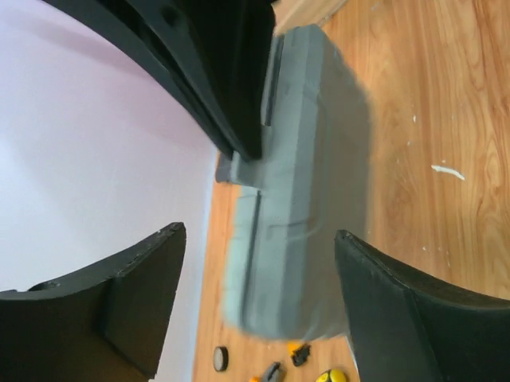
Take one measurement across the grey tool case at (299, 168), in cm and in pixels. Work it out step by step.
Physical span ≈ 17.2 cm
Edges: (289, 338), (309, 26)
Span in pixels = √((309 − 289)² + (338 − 26)²) = 313 px
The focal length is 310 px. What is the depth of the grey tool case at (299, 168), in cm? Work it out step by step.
Distance = focal length × physical span / span in pixels = 310 × 17.2 / 313 = 17.0 cm
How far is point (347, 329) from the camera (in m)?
0.183
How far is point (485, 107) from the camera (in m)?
0.260
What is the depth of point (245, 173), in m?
0.171
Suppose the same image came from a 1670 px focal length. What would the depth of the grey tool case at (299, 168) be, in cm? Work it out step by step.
Distance = focal length × physical span / span in pixels = 1670 × 17.2 / 313 = 91.8 cm
